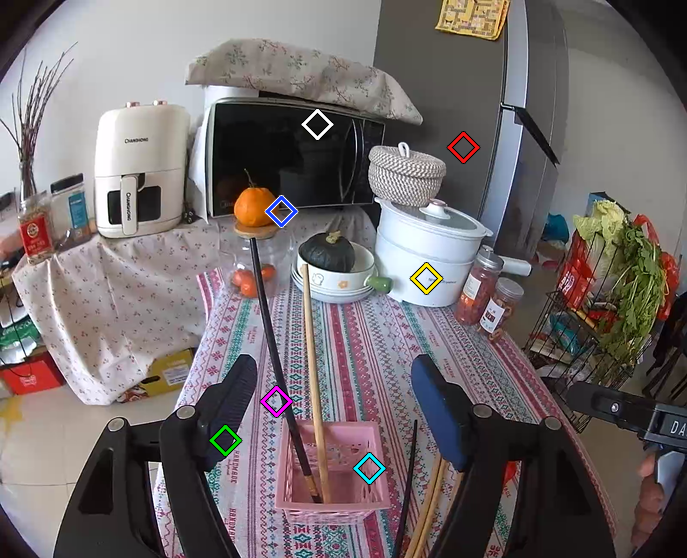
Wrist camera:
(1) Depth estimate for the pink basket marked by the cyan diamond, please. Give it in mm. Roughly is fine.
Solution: Approximately 175 millimetres.
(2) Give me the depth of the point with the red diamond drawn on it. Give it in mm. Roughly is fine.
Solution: It's 621 millimetres away.
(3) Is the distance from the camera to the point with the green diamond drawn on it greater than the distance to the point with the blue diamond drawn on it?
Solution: No.
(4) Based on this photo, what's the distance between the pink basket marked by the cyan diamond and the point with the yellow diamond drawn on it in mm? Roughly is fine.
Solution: My estimate is 378 millimetres.
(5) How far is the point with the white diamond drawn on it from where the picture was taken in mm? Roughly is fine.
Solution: Estimated at 524 millimetres.
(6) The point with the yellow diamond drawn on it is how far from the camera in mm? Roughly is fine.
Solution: Roughly 483 millimetres.
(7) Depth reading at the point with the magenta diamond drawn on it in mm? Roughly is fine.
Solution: It's 308 millimetres away.
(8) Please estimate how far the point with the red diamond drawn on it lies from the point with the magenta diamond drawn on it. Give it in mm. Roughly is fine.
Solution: The distance is about 781 millimetres.
